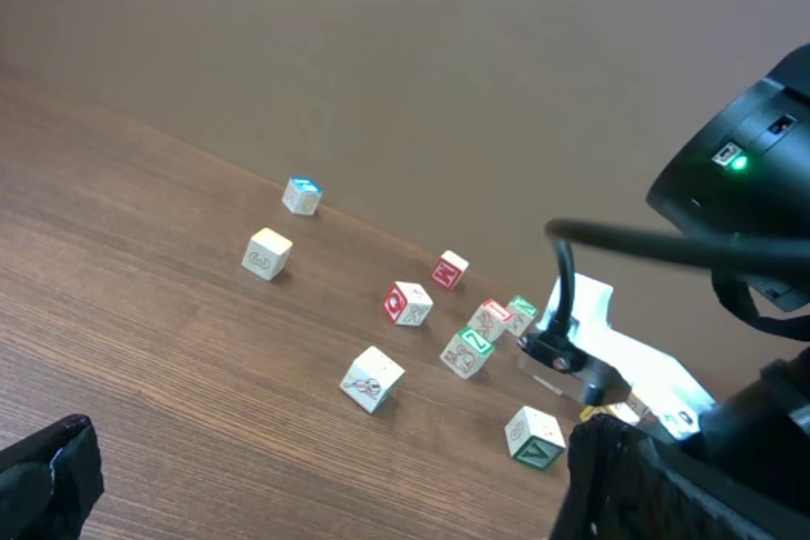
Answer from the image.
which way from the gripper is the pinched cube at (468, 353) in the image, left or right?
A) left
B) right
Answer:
B
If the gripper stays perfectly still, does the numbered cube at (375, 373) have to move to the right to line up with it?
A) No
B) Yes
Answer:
A
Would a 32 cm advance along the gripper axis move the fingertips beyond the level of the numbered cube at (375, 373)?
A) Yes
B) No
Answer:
A
